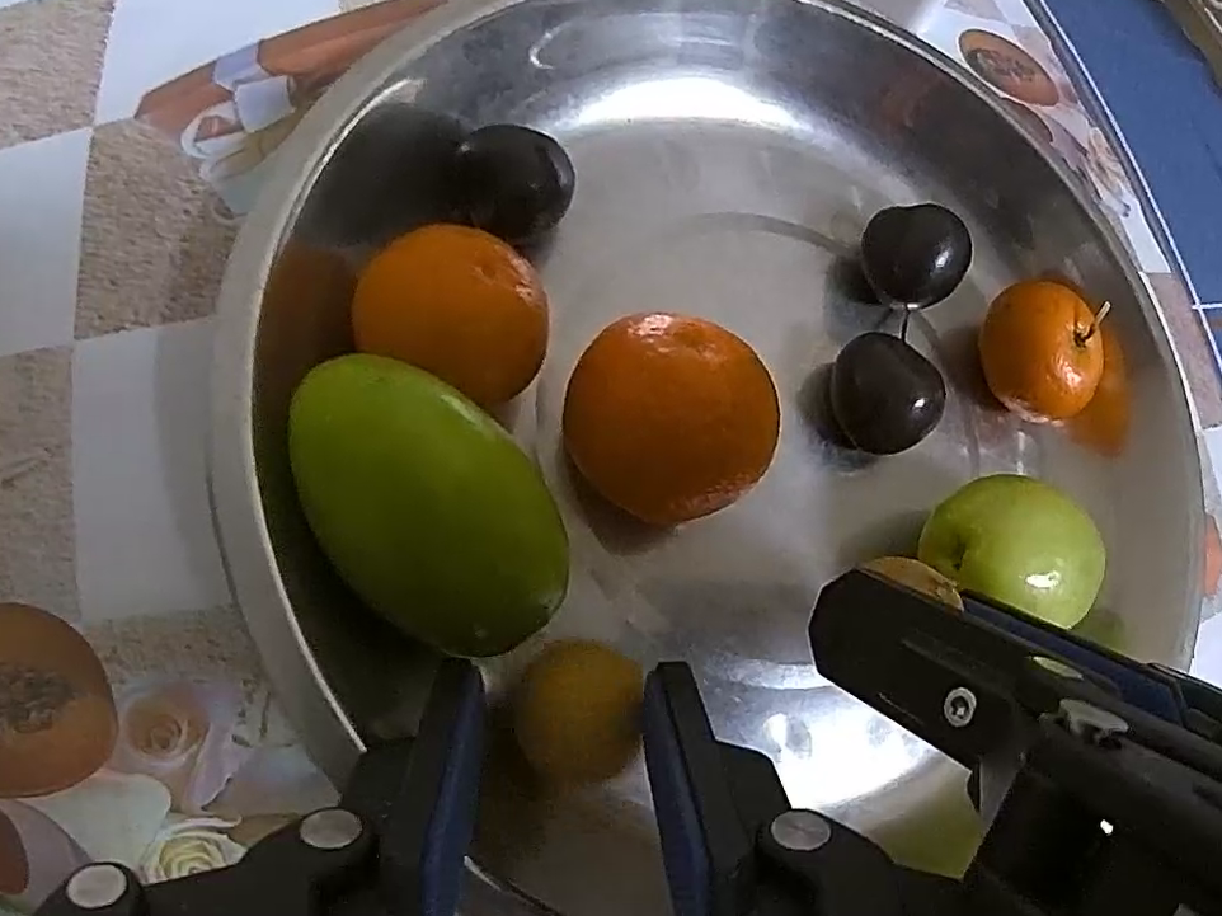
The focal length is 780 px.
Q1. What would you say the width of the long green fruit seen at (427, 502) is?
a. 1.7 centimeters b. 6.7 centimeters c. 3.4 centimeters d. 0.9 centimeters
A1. c

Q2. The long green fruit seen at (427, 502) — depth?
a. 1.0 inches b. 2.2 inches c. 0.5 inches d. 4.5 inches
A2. d

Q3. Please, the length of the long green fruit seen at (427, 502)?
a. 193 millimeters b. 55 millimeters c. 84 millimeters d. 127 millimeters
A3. b

